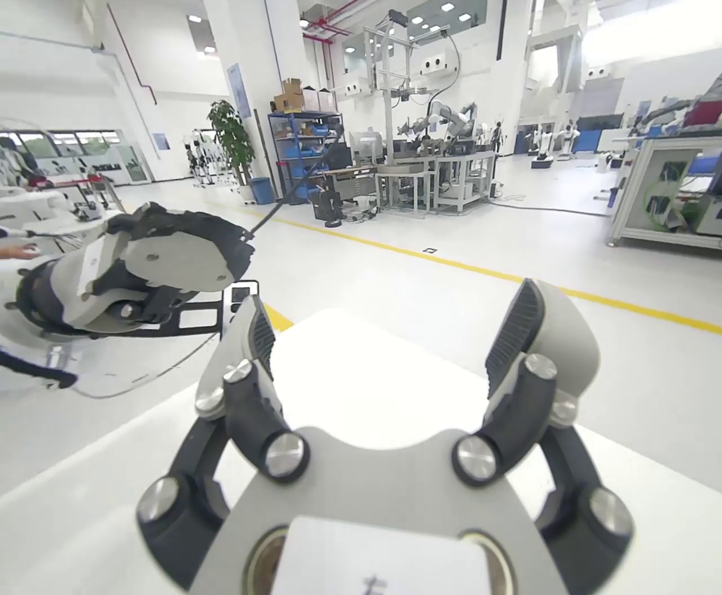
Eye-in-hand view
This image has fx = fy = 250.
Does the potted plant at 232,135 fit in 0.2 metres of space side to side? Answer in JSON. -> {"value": false}
